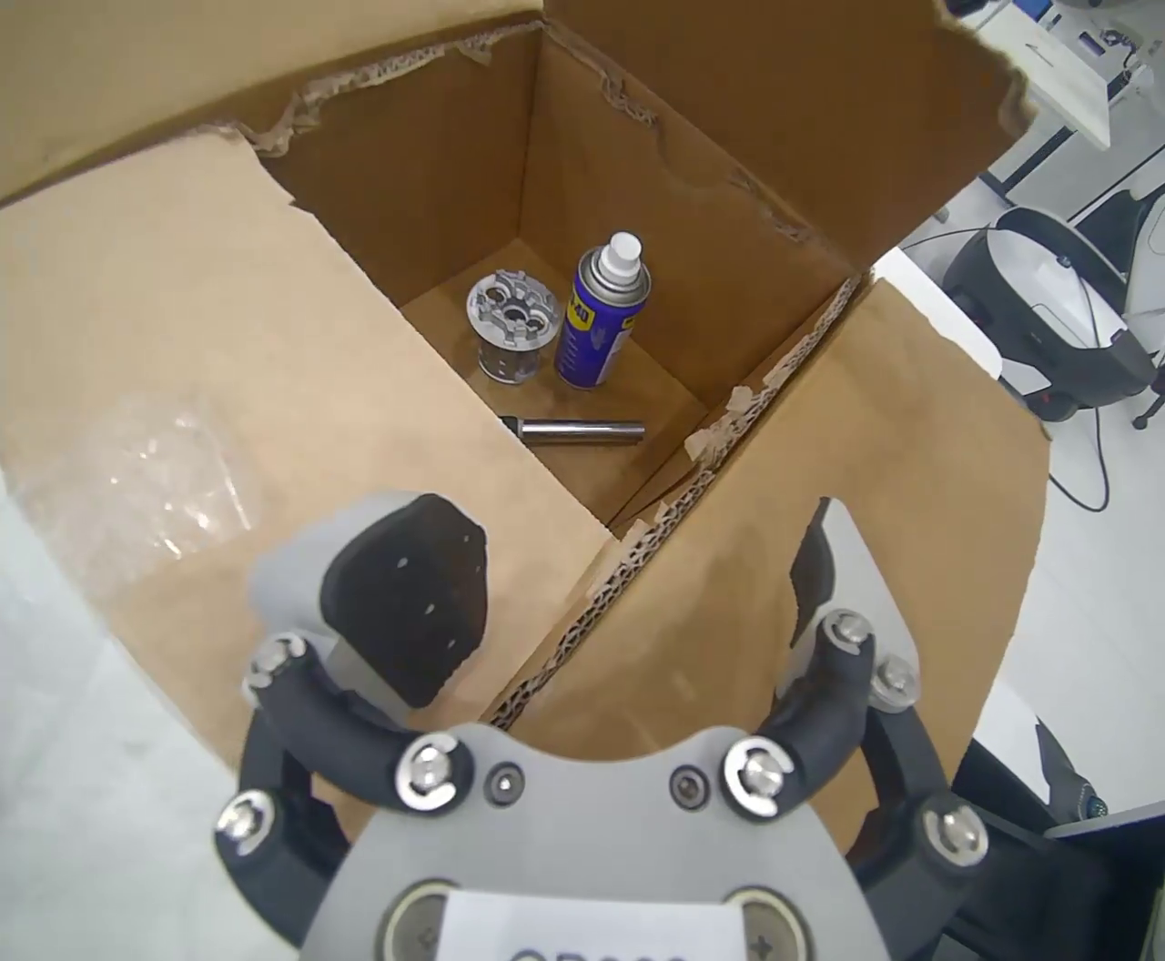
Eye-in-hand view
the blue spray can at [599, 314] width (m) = 0.041
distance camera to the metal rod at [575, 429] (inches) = 12.0
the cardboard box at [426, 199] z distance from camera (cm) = 27.2
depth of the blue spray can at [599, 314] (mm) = 256
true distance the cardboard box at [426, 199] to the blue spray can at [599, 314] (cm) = 14.0
